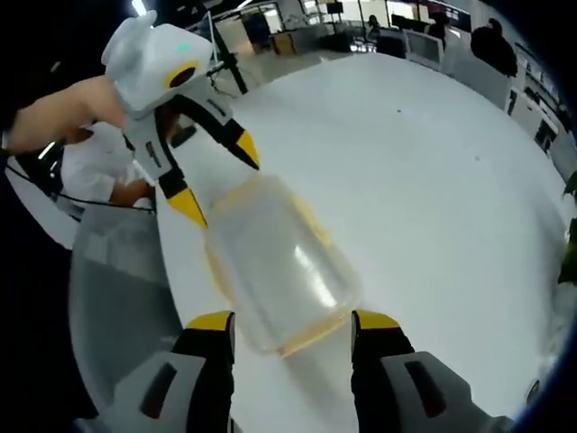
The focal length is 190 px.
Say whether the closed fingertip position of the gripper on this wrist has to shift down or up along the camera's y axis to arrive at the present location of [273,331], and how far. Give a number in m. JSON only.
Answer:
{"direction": "down", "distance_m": 0.076}

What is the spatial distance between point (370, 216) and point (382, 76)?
1.961 feet

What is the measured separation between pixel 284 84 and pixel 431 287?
706 millimetres

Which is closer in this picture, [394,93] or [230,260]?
[230,260]

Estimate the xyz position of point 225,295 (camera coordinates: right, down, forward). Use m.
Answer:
(-0.091, 0.100, 0.238)

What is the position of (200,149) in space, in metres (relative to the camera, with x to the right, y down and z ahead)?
(-0.245, -0.197, 0.445)

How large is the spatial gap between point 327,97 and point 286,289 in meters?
0.48

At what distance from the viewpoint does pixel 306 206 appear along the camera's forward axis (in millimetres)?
276

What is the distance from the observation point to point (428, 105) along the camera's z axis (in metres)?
0.34

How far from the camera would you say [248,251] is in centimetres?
26.3

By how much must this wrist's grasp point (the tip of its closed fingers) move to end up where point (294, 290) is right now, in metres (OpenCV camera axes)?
(-0.008, 0.028, 0.094)

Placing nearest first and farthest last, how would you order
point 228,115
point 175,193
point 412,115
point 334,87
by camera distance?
point 175,193 → point 228,115 → point 412,115 → point 334,87

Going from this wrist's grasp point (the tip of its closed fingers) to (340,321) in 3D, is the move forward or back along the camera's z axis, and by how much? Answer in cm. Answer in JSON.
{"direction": "forward", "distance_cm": 6.3}

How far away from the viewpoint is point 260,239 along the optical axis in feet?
0.88

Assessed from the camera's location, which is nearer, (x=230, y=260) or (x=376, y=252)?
(x=376, y=252)

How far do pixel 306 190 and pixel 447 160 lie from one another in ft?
0.91

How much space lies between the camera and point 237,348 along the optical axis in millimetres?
199

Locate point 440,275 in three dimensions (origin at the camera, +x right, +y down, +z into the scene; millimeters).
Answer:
(188, 67, 180)

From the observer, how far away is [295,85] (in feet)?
1.72

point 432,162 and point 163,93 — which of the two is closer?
point 163,93

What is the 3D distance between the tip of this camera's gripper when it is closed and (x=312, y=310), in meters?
0.09

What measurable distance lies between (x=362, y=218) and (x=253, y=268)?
16.1 centimetres

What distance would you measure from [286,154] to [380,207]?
196mm

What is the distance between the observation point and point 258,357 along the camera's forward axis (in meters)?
0.19

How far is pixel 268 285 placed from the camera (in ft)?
0.76

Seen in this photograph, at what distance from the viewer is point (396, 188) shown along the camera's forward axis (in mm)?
254

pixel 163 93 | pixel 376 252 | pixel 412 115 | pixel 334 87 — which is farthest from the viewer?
pixel 334 87
